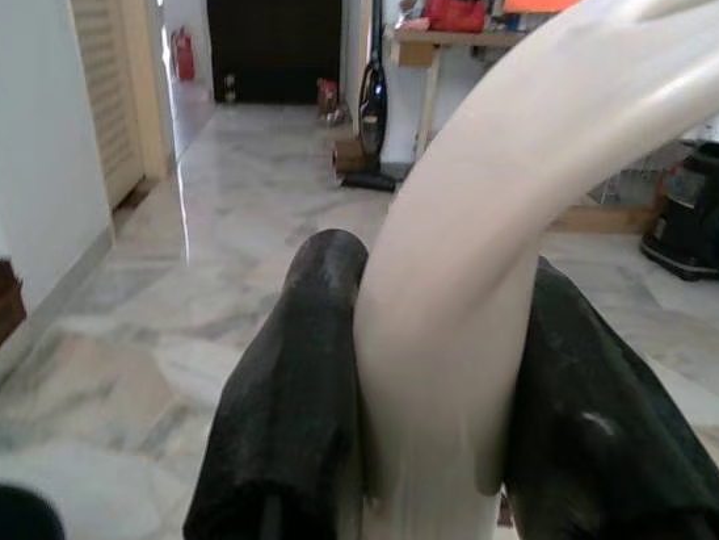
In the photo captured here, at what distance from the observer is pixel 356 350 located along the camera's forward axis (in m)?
0.064

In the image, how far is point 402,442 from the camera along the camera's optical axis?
0.065 metres

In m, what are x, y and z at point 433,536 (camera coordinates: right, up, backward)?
(0.010, -0.038, -0.076)

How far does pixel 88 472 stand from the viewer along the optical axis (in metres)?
0.962

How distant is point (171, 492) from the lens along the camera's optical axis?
3.099ft

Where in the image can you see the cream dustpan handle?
(505, 201)

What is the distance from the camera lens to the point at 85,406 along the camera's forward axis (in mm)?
1098

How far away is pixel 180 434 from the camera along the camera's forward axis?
1.051 metres

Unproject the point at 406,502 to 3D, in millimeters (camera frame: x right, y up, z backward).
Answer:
(6, -31, -71)

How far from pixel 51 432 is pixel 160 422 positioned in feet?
0.674

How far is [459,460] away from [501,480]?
11mm

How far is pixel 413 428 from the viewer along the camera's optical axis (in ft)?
0.210

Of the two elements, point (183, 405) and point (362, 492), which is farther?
point (183, 405)

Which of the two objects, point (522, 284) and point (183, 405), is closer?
point (522, 284)

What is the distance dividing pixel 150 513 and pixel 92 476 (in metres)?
0.141

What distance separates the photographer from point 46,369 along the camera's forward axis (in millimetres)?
1185
